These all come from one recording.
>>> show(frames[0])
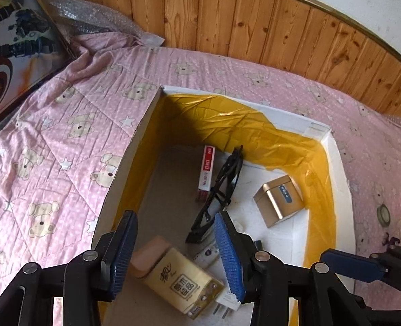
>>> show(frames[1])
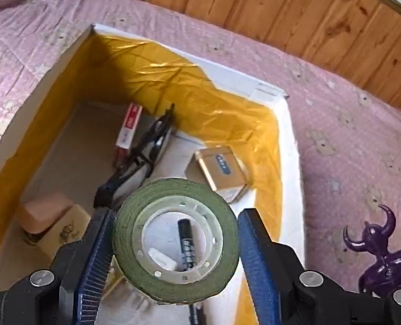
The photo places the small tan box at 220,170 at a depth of 33.9 cm.
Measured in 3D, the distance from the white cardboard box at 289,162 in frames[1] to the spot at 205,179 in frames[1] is 9.0 cm.
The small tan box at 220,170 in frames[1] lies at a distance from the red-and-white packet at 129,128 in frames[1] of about 10.7 cm.
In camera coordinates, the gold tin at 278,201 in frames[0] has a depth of 24.6 cm.
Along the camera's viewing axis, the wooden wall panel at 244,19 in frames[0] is 42.2 cm out.
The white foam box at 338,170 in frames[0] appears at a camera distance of 20.0 cm.
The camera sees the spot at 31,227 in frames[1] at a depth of 24.2 cm.
